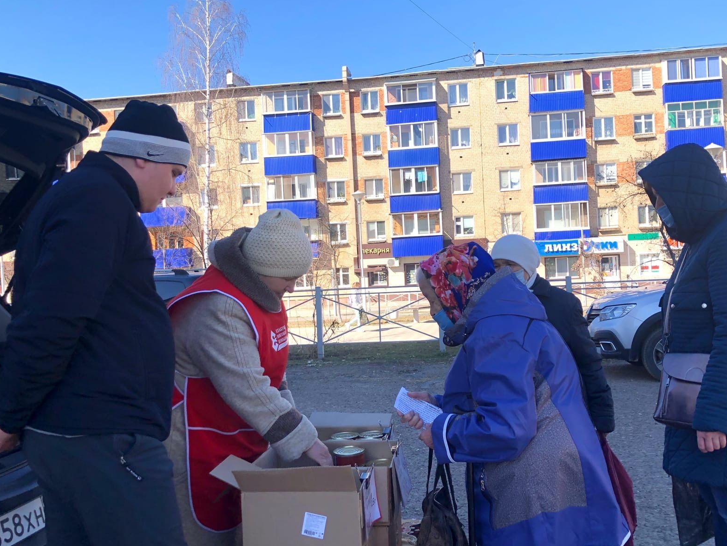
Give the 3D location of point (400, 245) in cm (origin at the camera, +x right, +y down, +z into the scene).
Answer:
(217, -160, 3811)

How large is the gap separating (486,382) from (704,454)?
38.5 inches

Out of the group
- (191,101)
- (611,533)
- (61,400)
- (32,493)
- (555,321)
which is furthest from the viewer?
(191,101)

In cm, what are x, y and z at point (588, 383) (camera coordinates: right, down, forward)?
(124, 61, 353)

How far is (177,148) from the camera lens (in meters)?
2.02

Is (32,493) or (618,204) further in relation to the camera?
(618,204)

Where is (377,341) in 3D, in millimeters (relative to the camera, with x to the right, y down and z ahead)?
(301, 1406, 13397)

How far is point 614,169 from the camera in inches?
1467

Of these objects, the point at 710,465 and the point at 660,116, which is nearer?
the point at 710,465

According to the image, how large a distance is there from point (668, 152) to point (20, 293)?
7.71 feet

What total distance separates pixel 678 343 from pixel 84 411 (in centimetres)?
213

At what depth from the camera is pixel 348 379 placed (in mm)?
9693

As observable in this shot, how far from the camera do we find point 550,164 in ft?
124

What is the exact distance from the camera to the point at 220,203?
28.8 metres

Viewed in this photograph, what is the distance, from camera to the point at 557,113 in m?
37.4

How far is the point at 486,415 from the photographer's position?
2.06 m

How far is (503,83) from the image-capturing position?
3821 cm

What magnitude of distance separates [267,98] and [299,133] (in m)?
2.97

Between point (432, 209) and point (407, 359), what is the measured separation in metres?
27.7

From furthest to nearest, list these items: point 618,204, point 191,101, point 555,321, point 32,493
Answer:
point 618,204 > point 191,101 > point 555,321 > point 32,493

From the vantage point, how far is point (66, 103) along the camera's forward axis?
9.34 feet

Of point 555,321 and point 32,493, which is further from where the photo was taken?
point 555,321

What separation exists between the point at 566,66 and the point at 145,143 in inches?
1537
